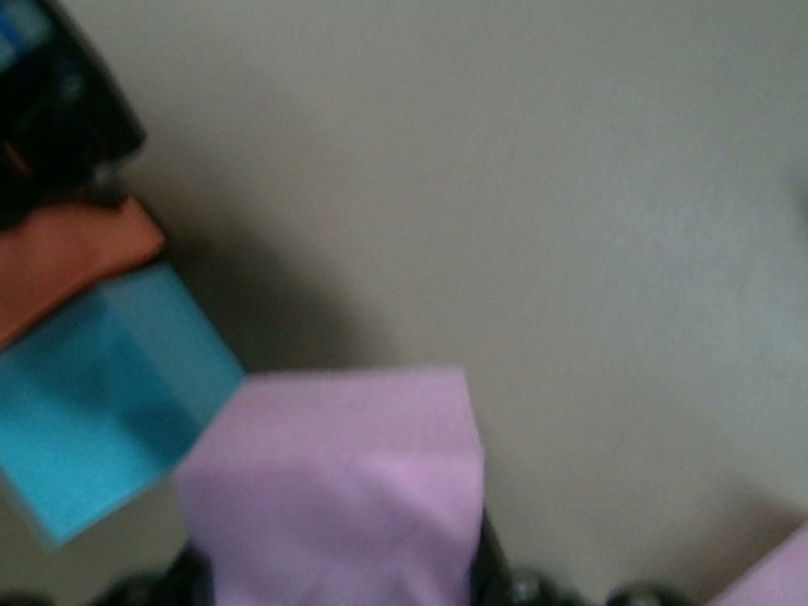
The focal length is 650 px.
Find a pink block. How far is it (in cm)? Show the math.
Pixel: (329, 490)
Endpoints: (189, 526), (478, 526)
Size in pixels = 478 − 189 = 289 px
Actual size ≈ 5.3 cm
Distance = focal length × actual size ÷ size in pixels = 650 × 5.3 ÷ 289 = 11.9 cm
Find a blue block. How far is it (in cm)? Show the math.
Pixel: (95, 403)
Endpoints: (50, 320), (159, 479)
Size in pixels = √((159 − 50)² + (479 − 320)²) = 193 px
Actual size ≈ 5.7 cm
Distance = focal length × actual size ÷ size in pixels = 650 × 5.7 ÷ 193 = 19.2 cm
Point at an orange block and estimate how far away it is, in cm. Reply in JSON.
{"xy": [29, 268], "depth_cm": 18.8}
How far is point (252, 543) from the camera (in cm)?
11.8
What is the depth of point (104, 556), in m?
0.264
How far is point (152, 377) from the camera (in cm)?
19.2
